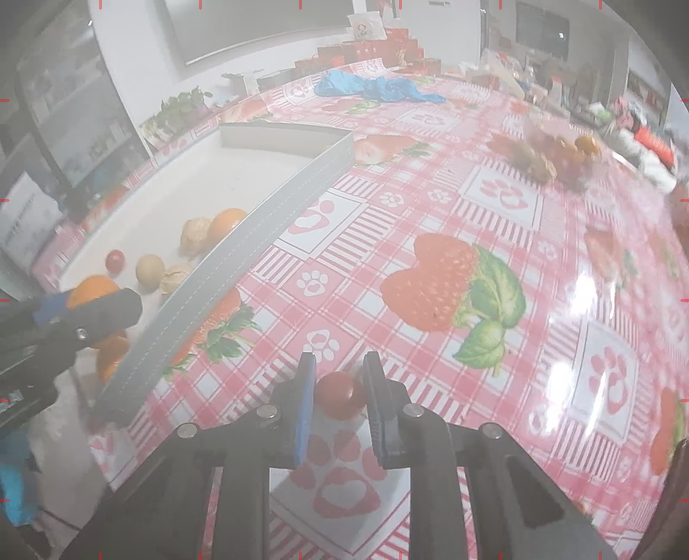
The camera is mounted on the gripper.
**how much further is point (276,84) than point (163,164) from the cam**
1.164m

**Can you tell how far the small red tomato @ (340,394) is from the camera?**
0.107m

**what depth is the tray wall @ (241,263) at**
0.165m

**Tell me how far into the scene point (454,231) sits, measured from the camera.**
0.171m

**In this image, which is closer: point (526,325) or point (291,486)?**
Point (291,486)

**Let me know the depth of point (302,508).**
0.094m

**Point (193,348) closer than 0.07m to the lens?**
No

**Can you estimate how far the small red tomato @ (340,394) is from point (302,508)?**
0.062m

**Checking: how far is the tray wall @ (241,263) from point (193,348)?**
0.064m

